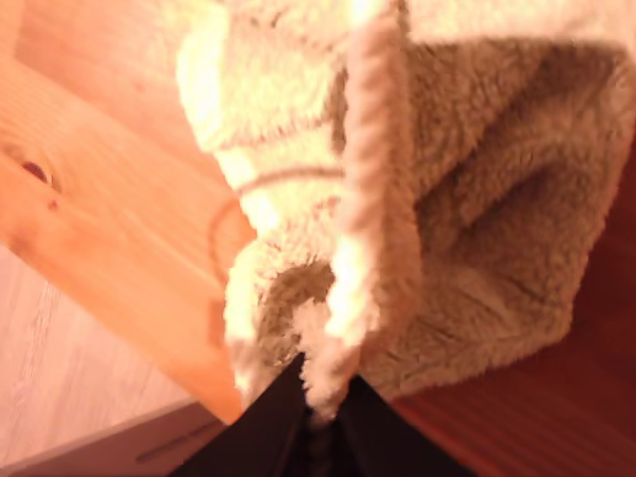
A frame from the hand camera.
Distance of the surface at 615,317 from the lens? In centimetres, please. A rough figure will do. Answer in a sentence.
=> The z-distance from the camera to the surface at 615,317 is 16 centimetres.
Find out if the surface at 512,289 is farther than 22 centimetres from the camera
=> Nope
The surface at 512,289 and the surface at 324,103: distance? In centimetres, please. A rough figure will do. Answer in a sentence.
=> In the real scene, the surface at 512,289 and the surface at 324,103 are separated by 8 centimetres, point to point.
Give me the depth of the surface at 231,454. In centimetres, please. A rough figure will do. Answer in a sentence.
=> Seen from the camera, the surface at 231,454 lies at a depth of 8 centimetres.
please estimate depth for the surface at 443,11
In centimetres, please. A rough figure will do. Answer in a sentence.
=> From the viewpoint of this photo, the surface at 443,11 is 16 centimetres away.
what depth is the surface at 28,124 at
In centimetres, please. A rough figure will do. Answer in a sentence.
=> The distance between the lens and the surface at 28,124 is 26 centimetres.
